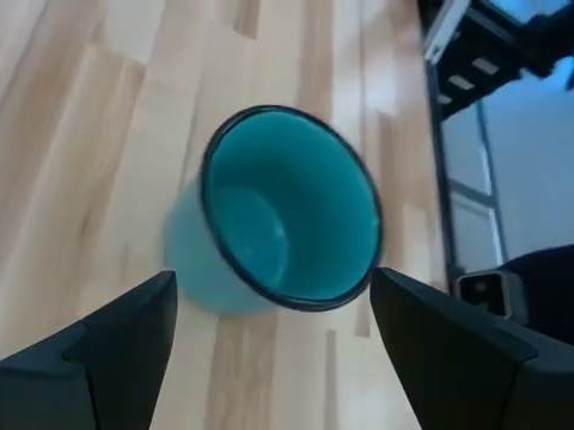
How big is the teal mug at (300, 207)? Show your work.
True span ≈ 13.4 cm
Opposite edges: (171, 212), (379, 205)
Apparent span = √((379 - 171)² + (212 - 205)²) = 208 px
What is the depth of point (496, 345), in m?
0.062
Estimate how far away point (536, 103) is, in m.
2.163
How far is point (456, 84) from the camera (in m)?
0.654
